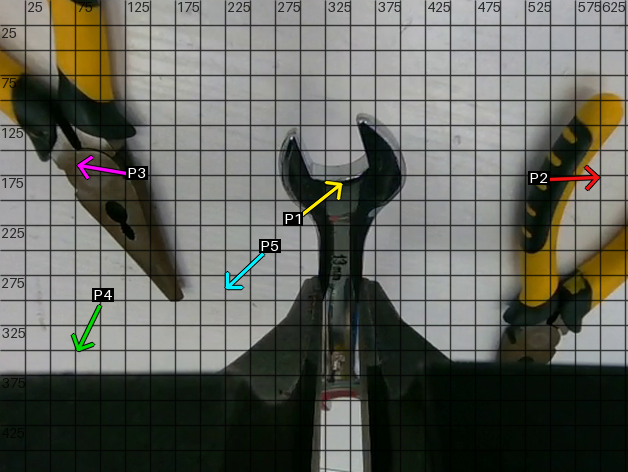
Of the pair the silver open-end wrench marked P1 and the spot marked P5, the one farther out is the spot marked P5.
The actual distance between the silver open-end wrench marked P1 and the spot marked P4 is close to 159 millimeters.
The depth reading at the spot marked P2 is 165 millimeters.
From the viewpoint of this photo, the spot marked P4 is 220 millimeters away.
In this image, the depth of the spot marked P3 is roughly 159 millimeters.
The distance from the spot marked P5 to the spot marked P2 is 147 millimeters.
